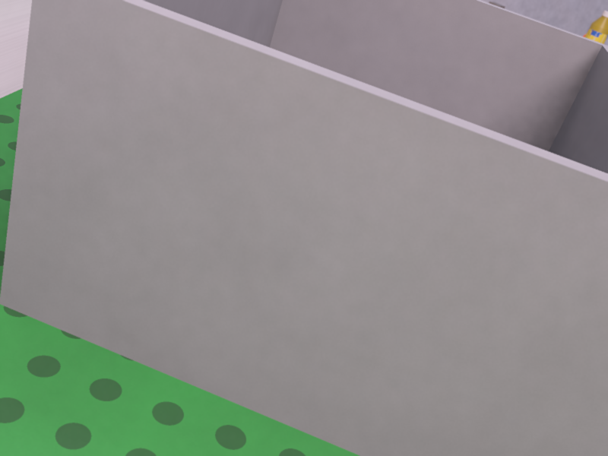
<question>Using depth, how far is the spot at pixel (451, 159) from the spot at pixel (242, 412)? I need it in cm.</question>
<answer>16cm</answer>
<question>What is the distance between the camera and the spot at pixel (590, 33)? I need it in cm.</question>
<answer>211cm</answer>
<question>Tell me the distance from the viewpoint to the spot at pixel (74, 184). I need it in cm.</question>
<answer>31cm</answer>
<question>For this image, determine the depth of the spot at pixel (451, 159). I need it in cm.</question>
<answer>27cm</answer>
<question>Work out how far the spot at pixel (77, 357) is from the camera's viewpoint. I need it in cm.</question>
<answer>34cm</answer>
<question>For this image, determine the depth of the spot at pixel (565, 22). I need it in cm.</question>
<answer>432cm</answer>
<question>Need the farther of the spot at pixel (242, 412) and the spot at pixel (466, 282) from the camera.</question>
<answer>the spot at pixel (242, 412)</answer>
